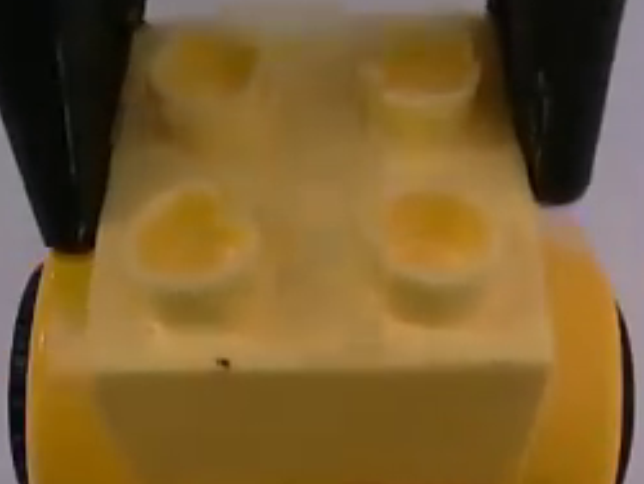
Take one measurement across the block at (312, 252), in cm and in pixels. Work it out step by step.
True size ≈ 3.3 cm
Endpoints: (94, 252), (539, 252)
Apparent size = 539 - 94 = 445 px
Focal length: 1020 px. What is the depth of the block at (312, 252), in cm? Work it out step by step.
Depth = focal length · true size / apparent size = 1020 · 3.3 / 445 = 7.6 cm
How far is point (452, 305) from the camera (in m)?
0.071
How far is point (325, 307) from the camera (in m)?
0.072
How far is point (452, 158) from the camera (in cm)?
7.7
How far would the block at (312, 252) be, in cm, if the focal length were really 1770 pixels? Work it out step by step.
Depth = focal length · true size / apparent size = 1770 · 3.3 / 445 = 13.1 cm
